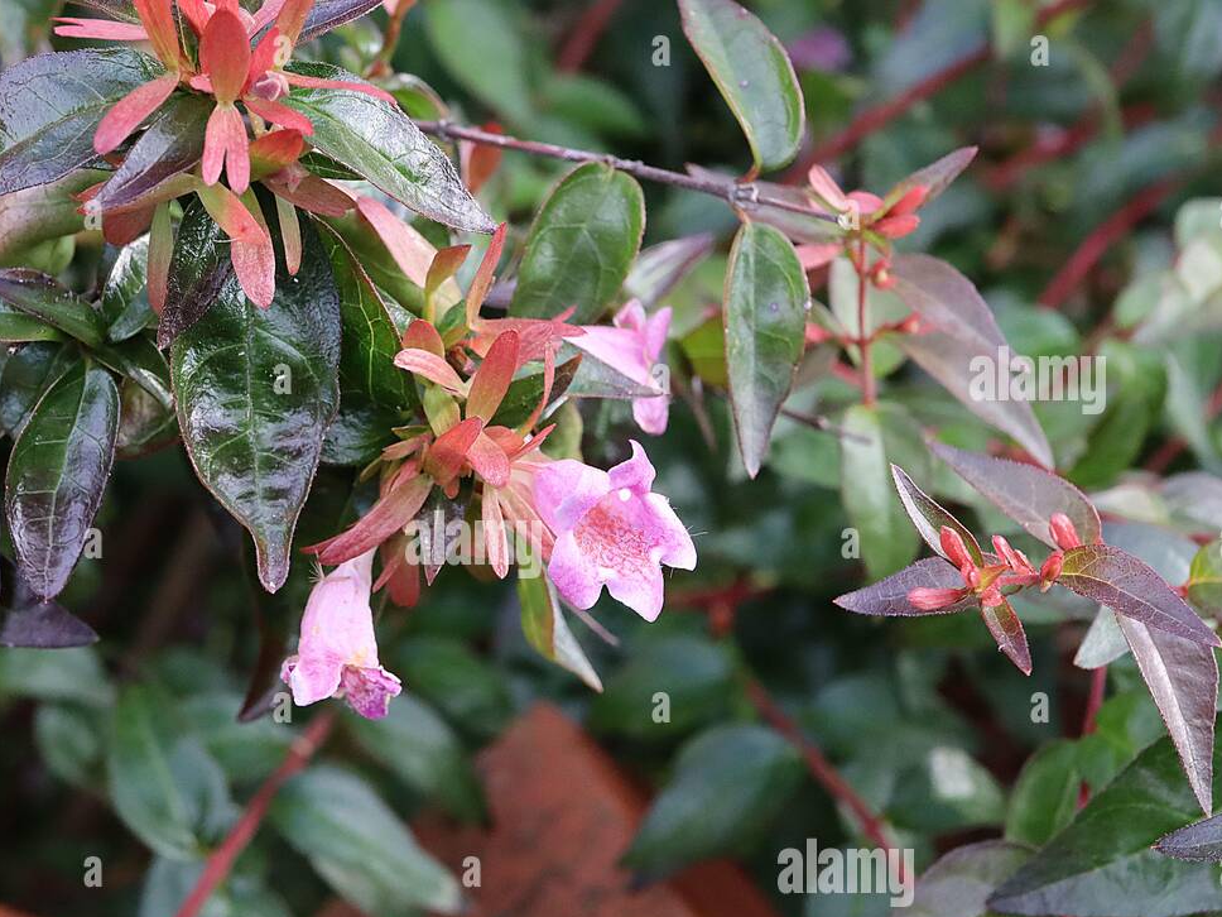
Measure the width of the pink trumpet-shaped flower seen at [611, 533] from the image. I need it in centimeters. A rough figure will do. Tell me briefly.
Roughly 2 centimeters.
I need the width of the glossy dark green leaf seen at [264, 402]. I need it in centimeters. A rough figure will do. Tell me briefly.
Best guess: 2 centimeters.
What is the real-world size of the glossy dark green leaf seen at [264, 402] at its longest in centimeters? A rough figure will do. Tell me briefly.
Around 5 centimeters, longest side.
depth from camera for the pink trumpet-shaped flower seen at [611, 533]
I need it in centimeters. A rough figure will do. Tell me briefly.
The pink trumpet-shaped flower seen at [611, 533] sits about 27 centimeters away.
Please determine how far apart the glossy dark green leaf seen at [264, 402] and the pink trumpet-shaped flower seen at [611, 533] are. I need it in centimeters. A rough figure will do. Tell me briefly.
Straight line: 5 centimeters.
